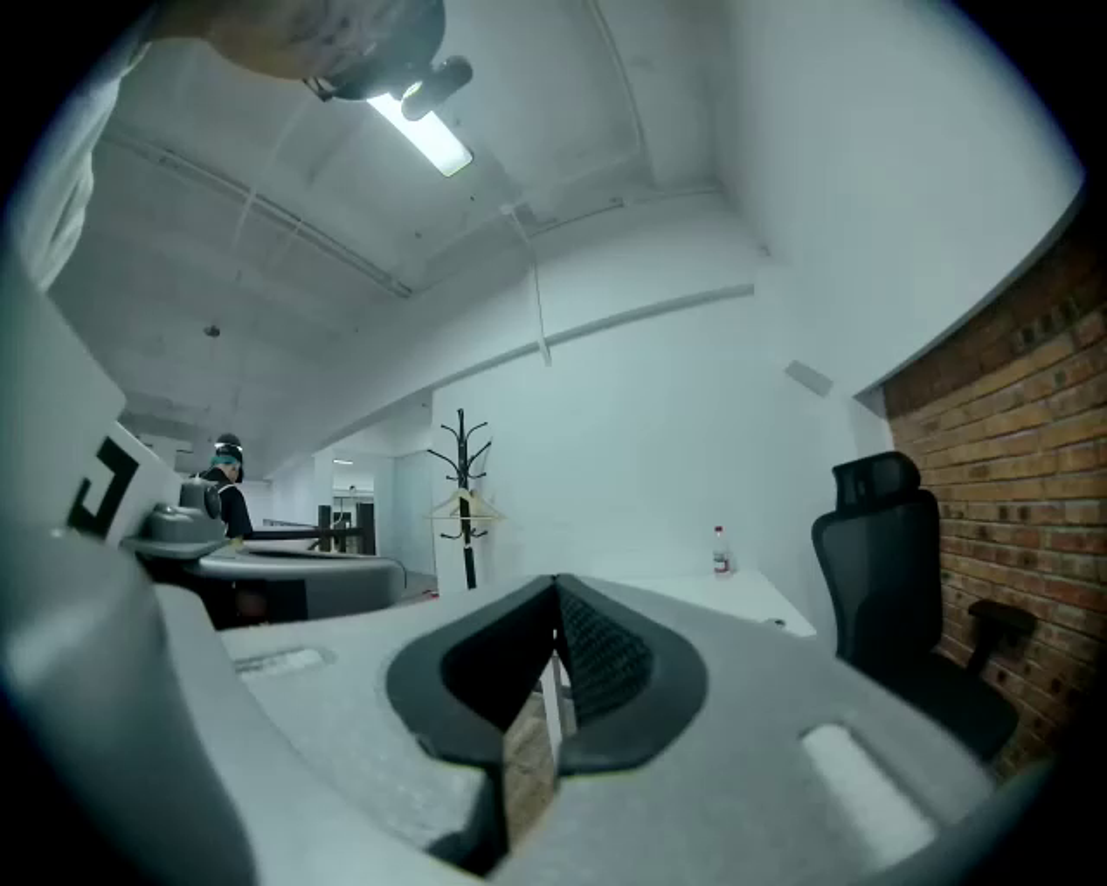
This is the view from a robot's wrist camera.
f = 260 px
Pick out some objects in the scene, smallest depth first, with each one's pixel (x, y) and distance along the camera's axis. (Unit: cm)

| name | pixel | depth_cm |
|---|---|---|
| clear plastic bottle | [722, 558] | 93.4 |
| wooden clothes hanger | [479, 511] | 141.9 |
| black coat rack | [462, 475] | 144.9 |

